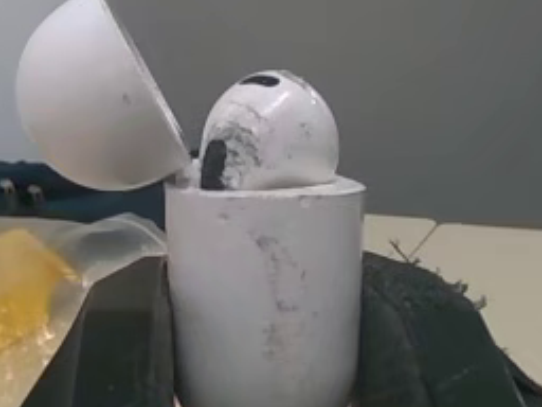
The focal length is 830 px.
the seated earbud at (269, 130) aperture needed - 0.6 inches.
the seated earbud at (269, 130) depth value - 3.2 inches.
